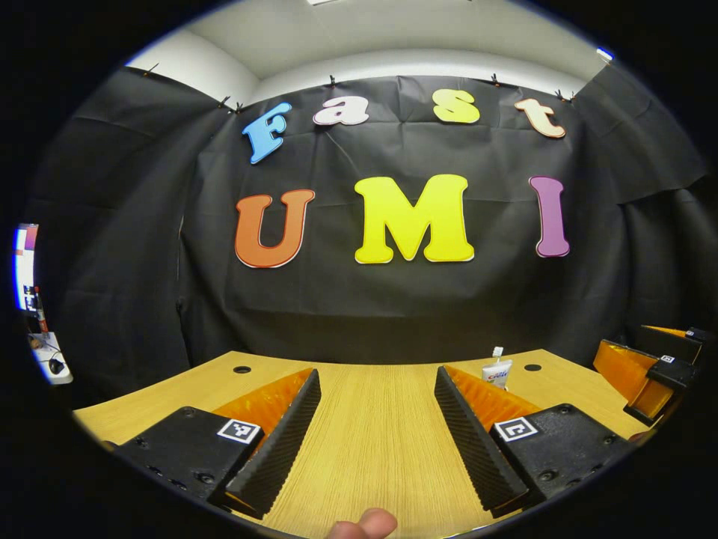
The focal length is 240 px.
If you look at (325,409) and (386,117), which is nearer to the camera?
(325,409)

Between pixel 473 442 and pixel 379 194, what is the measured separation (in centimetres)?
65.1

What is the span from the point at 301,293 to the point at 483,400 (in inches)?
24.78

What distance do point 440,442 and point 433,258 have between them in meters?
0.485

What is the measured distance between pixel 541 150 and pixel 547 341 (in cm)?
72.7

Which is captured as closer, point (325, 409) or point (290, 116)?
point (325, 409)

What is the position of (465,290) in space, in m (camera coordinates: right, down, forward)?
(0.284, 0.064, 0.591)

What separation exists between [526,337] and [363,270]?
0.551 m

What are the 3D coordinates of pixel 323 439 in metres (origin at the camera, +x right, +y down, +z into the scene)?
(-0.068, 0.317, 0.298)

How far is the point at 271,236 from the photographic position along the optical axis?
0.706 metres

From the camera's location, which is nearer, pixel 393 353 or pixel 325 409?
pixel 325 409

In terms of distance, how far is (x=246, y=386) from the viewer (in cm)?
46.5

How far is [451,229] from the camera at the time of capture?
596 millimetres

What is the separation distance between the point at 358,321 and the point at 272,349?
0.301 meters

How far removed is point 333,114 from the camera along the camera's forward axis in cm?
69.0

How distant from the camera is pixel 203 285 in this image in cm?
70.8

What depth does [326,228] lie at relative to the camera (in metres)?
0.678

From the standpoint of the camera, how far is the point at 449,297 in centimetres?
59.6

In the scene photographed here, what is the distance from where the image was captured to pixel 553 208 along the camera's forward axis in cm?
52.3

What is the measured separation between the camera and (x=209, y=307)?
71.6 centimetres

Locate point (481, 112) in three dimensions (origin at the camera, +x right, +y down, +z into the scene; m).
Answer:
(0.414, -0.643, 0.591)
